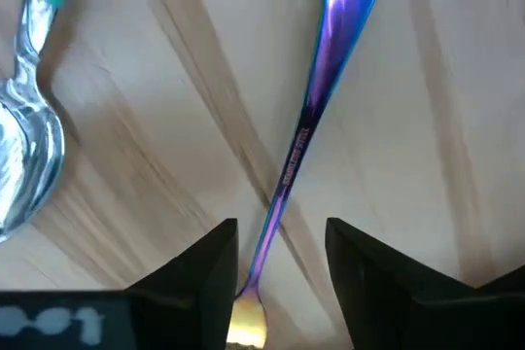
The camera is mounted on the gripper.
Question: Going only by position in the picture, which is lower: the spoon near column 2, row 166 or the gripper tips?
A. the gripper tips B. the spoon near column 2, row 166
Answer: A

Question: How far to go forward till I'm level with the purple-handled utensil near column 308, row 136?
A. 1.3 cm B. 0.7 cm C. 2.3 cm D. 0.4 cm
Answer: C

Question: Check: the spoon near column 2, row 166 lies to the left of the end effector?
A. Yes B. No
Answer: A

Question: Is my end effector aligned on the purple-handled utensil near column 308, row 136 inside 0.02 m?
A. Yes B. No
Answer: B

